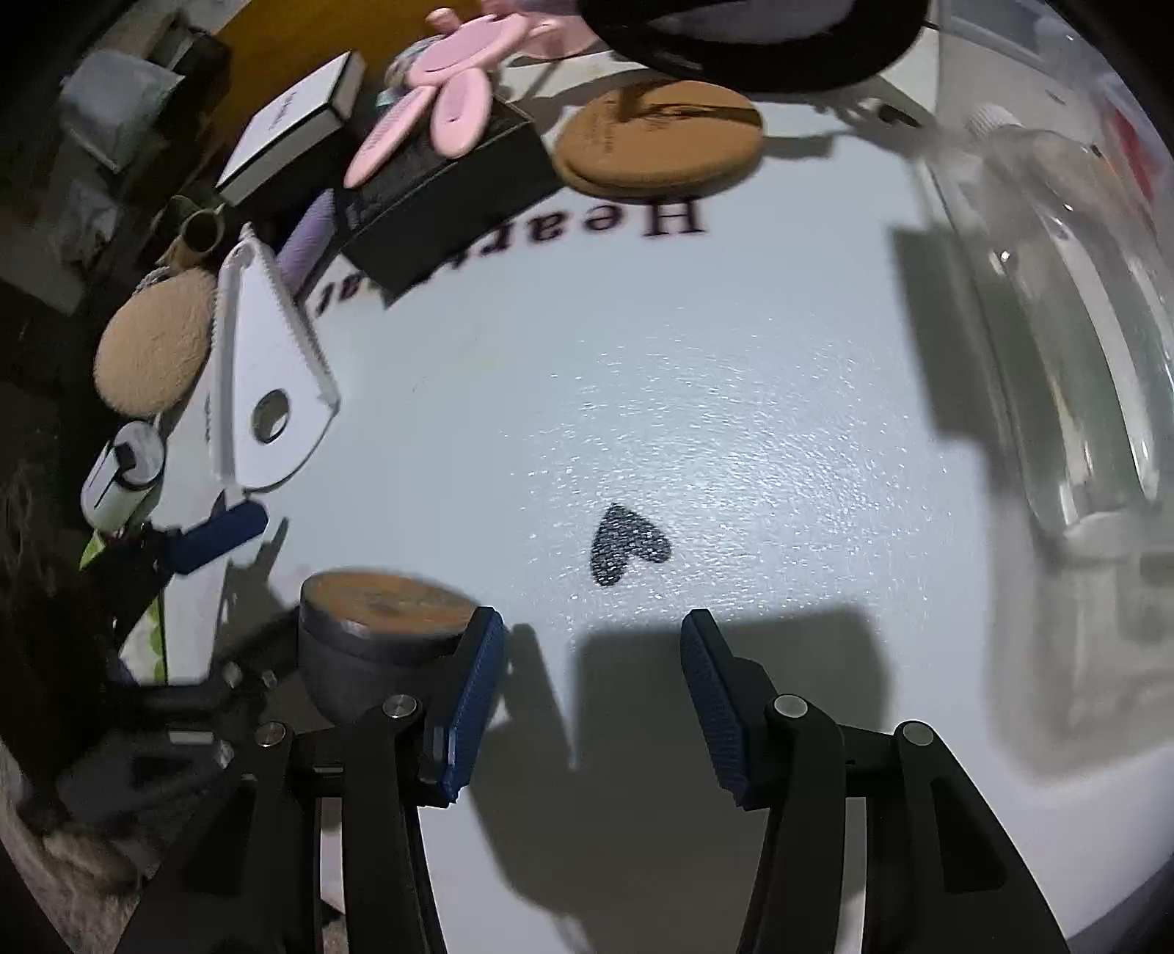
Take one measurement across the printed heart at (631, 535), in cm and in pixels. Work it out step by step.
Physical size: about 2.2 cm
Opposite edges: (590, 554), (655, 525)
Apparent size = sqrt((655 - 590)^2 + (554 - 525)^2) = 71 px
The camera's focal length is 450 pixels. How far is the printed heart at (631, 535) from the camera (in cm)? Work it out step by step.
Distance = focal length * physical size / apparent size = 450 * 2.2 / 71 = 13.9 cm
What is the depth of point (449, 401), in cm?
16.9
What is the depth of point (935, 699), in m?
0.10
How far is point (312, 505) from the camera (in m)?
0.18
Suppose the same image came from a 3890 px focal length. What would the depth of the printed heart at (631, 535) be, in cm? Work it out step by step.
Distance = focal length * physical size / apparent size = 3890 * 2.2 / 71 = 120.5 cm
